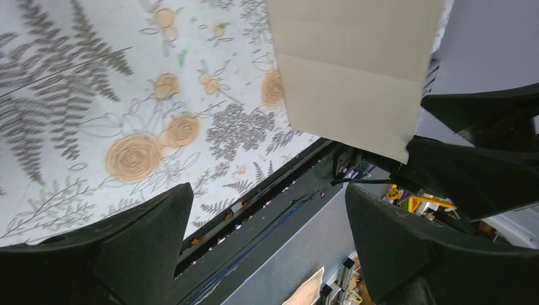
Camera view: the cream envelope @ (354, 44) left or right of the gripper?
My answer: right.

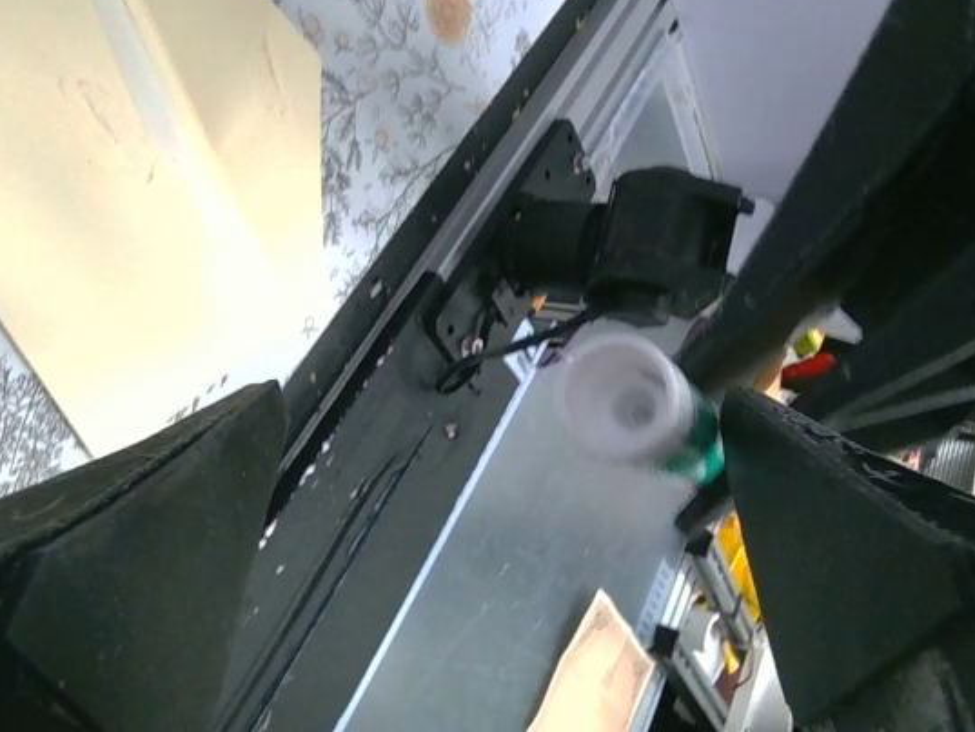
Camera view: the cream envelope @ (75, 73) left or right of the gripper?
My answer: left.

